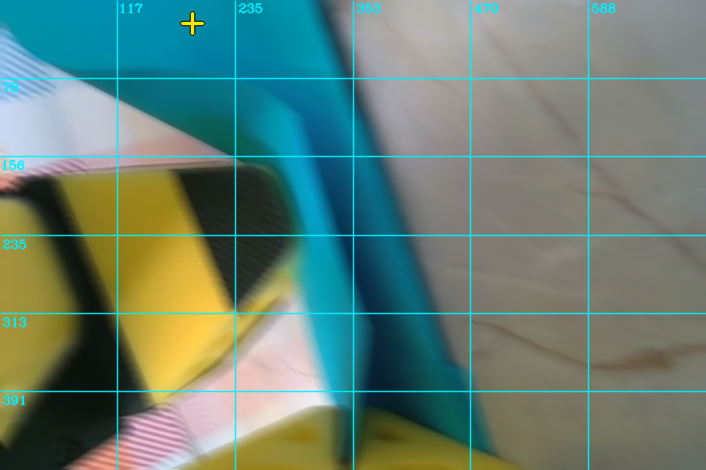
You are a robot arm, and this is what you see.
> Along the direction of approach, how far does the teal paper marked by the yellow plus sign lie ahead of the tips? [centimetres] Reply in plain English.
Moving straight along its axis, the tool tip reaches the level of the teal paper marked by the yellow plus sign after 3.3 centimetres.
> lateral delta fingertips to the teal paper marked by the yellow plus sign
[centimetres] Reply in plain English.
Lining my fingers up with the teal paper marked by the yellow plus sign takes a sideways move of 2.9 centimetres left.
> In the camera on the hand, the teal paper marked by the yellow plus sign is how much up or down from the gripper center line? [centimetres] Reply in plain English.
According to the wrist camera, the teal paper marked by the yellow plus sign sits relative to the claw's center line at 6.8 centimetres up.
